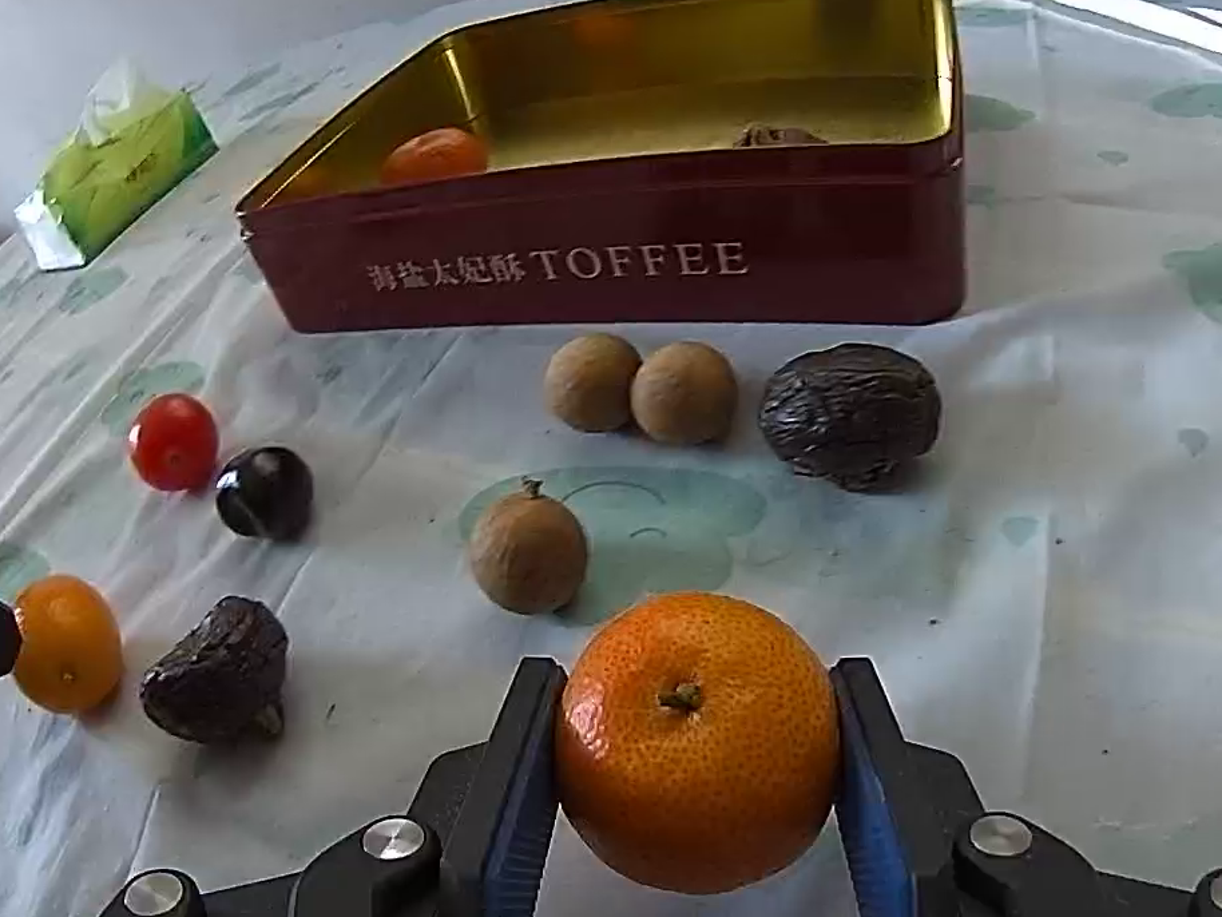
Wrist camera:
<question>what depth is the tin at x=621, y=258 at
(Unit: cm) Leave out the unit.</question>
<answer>21.5</answer>
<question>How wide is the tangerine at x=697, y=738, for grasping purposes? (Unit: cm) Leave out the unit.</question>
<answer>3.6</answer>
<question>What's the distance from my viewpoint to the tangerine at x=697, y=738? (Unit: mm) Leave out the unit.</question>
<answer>94</answer>
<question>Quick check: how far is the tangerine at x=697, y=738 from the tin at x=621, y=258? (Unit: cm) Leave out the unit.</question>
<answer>15.2</answer>
